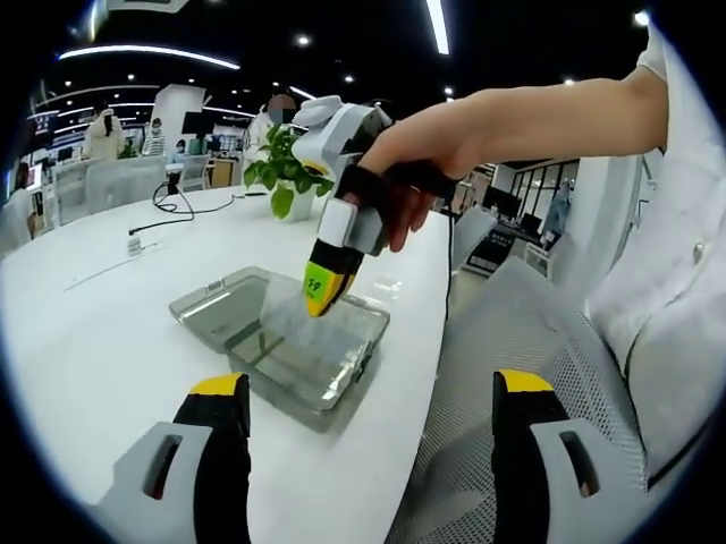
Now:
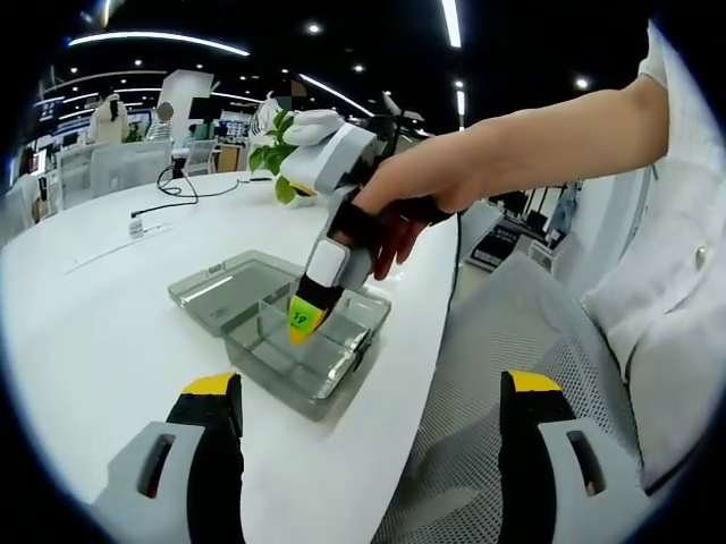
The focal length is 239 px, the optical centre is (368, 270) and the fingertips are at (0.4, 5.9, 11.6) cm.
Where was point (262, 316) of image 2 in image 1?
[264, 331]
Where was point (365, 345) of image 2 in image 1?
[366, 357]
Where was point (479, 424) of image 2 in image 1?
[480, 430]
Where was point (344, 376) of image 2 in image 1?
[347, 388]
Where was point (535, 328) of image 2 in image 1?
[534, 331]
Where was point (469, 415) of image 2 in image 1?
[471, 421]
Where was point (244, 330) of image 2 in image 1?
[246, 345]
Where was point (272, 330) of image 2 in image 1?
[274, 344]
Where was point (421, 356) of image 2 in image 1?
[421, 364]
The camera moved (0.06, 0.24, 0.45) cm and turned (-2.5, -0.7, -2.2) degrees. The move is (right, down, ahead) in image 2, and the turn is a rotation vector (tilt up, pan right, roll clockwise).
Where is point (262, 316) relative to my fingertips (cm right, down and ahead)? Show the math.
Match in image 1: (264, 331)
Lens distortion: small
Without the rotation = (264, 331) rotated by (2.5, 0.7, 2.2) degrees = (266, 316)
Parallax in x = 266 − 262 = 4 px, too small to triangulate
Estimated depth ≈ 23.0 cm
Right of the camera ≈ -11.1 cm
Down from the camera ≈ 4.8 cm
From the fingertips = (right, down, depth) − fingertips = (-11.1, 4.8, 23.0) − (0.4, 5.9, 11.6) = (-11.5, -1.1, 11.4) cm
If I closed now, would that point be between the fingertips? no
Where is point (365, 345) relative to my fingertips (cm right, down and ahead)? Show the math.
Match in image 1: (366, 357)
Lens distortion: small
Without the rotation = (366, 357) rotated by (2.5, 0.7, 2.2) degrees = (366, 345)
Parallax in x = 366 − 365 = 1 px, too small to triangulate
Estimated depth ≈ 22.4 cm
Right of the camera ≈ -0.3 cm
Down from the camera ≈ 7.2 cm
From the fingertips = (right, down, depth) − fingertips = (-0.3, 7.2, 22.4) − (0.4, 5.9, 11.6) = (-0.7, 1.3, 10.8) cm
If I closed now, would that point be between the fingertips? no
